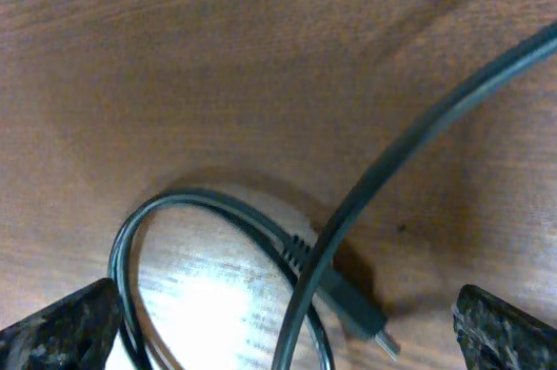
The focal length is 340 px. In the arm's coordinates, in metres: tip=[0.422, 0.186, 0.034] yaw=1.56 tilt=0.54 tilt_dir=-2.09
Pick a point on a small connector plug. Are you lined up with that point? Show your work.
Small connector plug: at (355, 305)
Spot straight below the gripper: (336, 259)
Gap right in the picture ≈ 0.008 m
Gap up in the picture ≈ -0.016 m
Picture right, in the arm's axes = (cos(yaw), sin(yaw)) = (cos(1.56), sin(1.56)) = (0.011, 1.000)
Picture up, in the arm's axes = (-sin(yaw), cos(yaw)) = (-1.000, 0.011)
Move = gap right × picture right + gap up × picture up = 0.008 × (0.011, 1.000) + (-0.016) × (-1.000, 0.011) = (0.016, 0.008) m
Goal = tip + move = (0.422, 0.186) + (0.016, 0.008) = (0.438, 0.194) m
Length of the move = √(0.016² + 0.008²) = 0.018 m
Lined up (within 0.02 m)? 0.018 < 0.02, so yes
